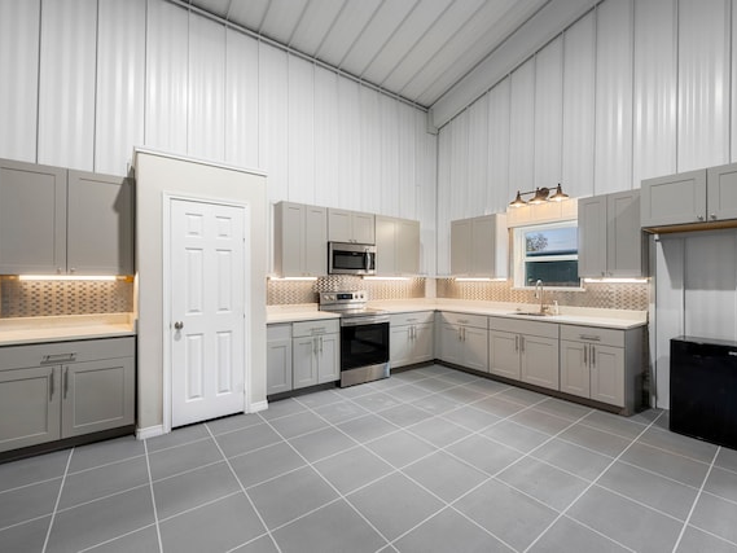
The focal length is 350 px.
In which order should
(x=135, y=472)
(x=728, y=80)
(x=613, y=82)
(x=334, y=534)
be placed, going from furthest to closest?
(x=613, y=82), (x=728, y=80), (x=135, y=472), (x=334, y=534)

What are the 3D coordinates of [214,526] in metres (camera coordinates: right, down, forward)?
(-0.88, 1.44, 2.05)

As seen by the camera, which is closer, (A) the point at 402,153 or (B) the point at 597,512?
(B) the point at 597,512

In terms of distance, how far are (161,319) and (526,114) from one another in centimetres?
536

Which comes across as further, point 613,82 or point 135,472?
point 613,82

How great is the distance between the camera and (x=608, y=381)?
11.7ft

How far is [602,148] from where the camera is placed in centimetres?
416

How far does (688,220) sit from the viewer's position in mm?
3100

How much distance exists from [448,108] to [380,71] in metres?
1.40

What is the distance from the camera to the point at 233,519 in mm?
2098

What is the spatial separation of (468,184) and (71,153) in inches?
206

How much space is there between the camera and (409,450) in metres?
2.88

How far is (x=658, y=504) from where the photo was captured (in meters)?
2.12

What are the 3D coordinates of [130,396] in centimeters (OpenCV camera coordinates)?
(-212, 108, 322)

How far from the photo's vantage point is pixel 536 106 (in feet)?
16.1

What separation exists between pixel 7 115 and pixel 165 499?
3.68m

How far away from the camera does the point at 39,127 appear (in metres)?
3.46

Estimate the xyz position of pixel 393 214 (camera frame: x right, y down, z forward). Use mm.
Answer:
(446, -1086, 6076)

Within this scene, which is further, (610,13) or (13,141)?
(610,13)

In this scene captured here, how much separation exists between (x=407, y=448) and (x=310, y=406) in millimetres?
1435

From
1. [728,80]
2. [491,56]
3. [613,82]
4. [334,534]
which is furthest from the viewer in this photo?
[491,56]

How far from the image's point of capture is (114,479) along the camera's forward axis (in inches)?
101

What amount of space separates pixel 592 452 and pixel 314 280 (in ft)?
12.4
